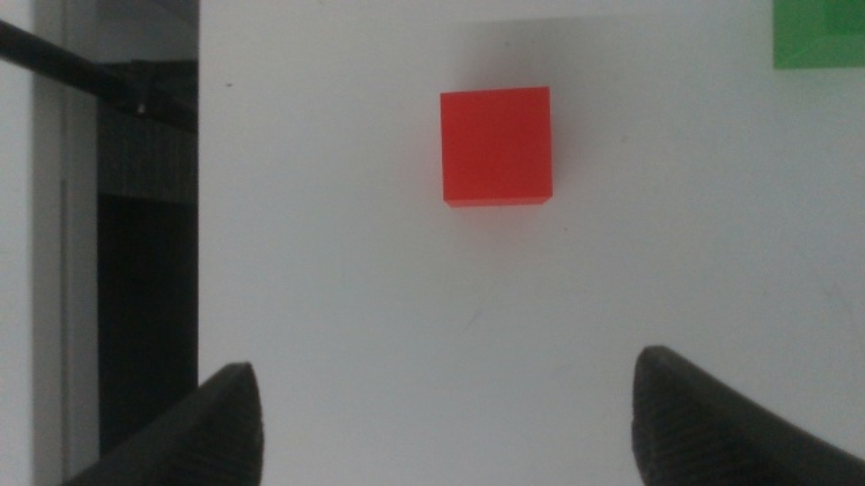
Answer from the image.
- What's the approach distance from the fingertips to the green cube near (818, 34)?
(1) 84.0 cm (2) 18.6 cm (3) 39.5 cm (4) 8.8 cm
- 2
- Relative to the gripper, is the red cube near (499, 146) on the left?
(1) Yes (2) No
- 2
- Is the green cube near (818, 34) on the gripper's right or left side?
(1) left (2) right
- 2
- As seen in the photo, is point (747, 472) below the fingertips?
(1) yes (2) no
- 1
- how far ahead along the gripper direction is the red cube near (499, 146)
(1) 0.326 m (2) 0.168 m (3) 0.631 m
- 2
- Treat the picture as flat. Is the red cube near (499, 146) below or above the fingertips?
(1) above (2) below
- 1
